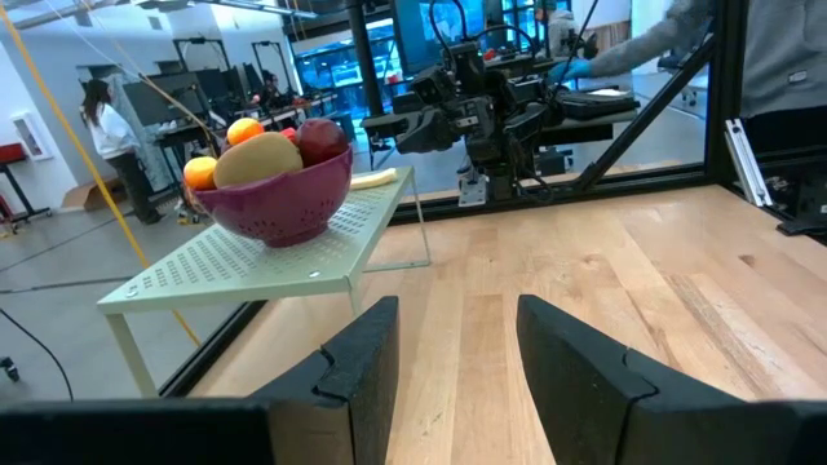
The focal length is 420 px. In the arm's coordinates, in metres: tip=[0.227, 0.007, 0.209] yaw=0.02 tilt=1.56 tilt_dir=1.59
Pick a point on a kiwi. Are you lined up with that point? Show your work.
Kiwi: at (265, 156)
Where the gripper would land, going straight down: below the picture
Error right in the picture ≈ -0.126 m
Error up in the picture ≈ 0.231 m
Picture right, in the arm's axes = (cos(yaw), sin(yaw)) = (cos(0.02), sin(0.02)) = (1.000, 0.020)
Picture up, in the arm's axes = (-sin(yaw), cos(yaw)) = (-0.020, 1.000)
Move = error right × picture right + error up × picture up = -0.126 × (1.000, 0.020) + 0.231 × (-0.020, 1.000) = (-0.131, 0.228) m
Goal = tip + move = (0.227, 0.007) + (-0.131, 0.228) = (0.096, 0.235) m
Distance to move = √((-0.131)² + 0.228²) = 0.263 m
Lined up (within 0.02 m)? 0.263 ≥ 0.02, so no
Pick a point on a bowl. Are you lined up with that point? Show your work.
Bowl: at (277, 211)
Where the gripper would land, going straight down: below the picture
Error right in the picture ≈ -0.129 m
Error up in the picture ≈ 0.226 m
Picture right, in the arm's axes = (cos(yaw), sin(yaw)) = (cos(0.02), sin(0.02)) = (1.000, 0.020)
Picture up, in the arm's axes = (-sin(yaw), cos(yaw)) = (-0.020, 1.000)
Move = error right × picture right + error up × picture up = -0.129 × (1.000, 0.020) + 0.226 × (-0.020, 1.000) = (-0.134, 0.223) m
Goal = tip + move = (0.227, 0.007) + (-0.134, 0.223) = (0.093, 0.230) m
Distance to move = √((-0.134)² + 0.223²) = 0.260 m
Lined up (within 0.02 m)? 0.260 ≥ 0.02, so no
